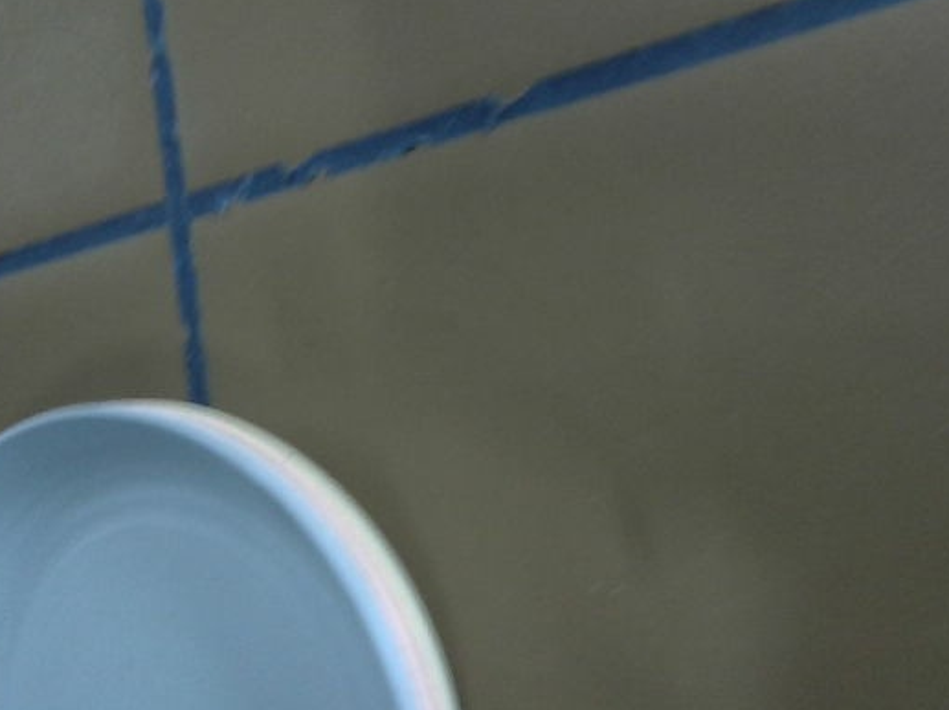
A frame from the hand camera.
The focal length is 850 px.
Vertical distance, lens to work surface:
0.24 m.
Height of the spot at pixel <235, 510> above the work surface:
0.02 m.
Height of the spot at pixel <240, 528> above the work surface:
0.02 m.
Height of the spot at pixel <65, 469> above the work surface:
0.03 m.
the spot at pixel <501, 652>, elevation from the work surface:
0.00 m.
